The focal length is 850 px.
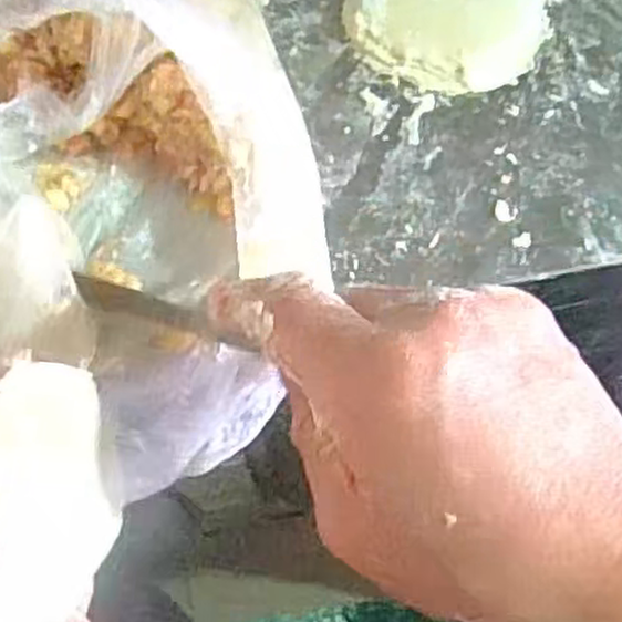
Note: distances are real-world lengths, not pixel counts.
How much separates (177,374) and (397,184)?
0.382 ft

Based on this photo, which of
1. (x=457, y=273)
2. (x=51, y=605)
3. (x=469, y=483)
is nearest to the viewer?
(x=469, y=483)

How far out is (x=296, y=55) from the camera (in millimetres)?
366

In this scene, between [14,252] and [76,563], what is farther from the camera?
[14,252]

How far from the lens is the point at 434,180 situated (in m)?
0.340

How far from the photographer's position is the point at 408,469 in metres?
0.210

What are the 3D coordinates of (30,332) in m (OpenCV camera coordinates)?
(-0.093, 0.007, 0.287)

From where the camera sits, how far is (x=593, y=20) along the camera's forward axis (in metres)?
0.370

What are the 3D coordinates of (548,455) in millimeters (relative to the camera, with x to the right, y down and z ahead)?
(60, 36, 215)

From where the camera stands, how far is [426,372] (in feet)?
0.684

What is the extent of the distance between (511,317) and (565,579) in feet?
0.223

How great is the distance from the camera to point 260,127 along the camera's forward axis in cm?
30.9

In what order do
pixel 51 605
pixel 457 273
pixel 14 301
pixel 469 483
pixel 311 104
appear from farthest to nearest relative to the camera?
pixel 311 104, pixel 457 273, pixel 14 301, pixel 51 605, pixel 469 483

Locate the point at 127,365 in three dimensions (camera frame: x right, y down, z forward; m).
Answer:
(-0.065, 0.019, 0.304)

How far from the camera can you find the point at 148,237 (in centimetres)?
32.9

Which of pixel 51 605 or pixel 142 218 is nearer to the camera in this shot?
pixel 51 605

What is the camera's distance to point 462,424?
0.208 m

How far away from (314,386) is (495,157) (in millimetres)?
162

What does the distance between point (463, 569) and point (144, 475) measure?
0.139 meters

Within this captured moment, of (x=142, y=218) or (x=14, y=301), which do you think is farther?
(x=142, y=218)

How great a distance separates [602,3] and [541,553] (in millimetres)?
268

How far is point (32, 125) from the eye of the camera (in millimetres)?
320

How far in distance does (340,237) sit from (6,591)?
168 millimetres
